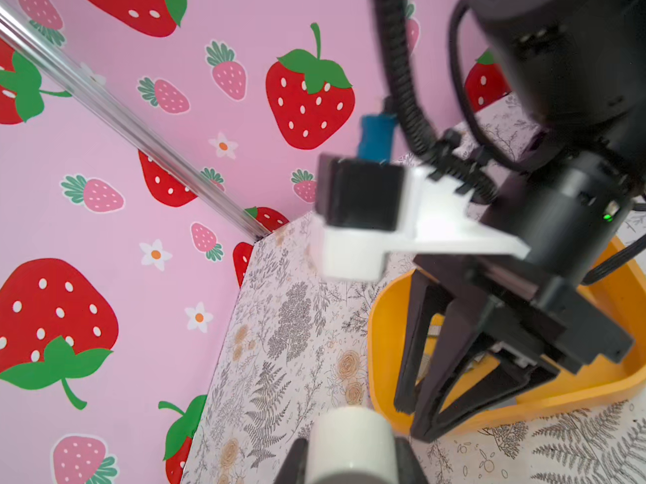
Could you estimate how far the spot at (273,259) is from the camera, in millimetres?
Roughly 770 millimetres.
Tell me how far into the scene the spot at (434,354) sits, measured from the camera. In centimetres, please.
It's roughly 16.1 centimetres from the lens.
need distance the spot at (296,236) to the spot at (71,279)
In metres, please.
approx 0.399 metres
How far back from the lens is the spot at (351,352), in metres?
Approximately 0.462 metres.
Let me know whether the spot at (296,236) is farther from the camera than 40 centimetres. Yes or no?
Yes
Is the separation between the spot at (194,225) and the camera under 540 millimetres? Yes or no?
No
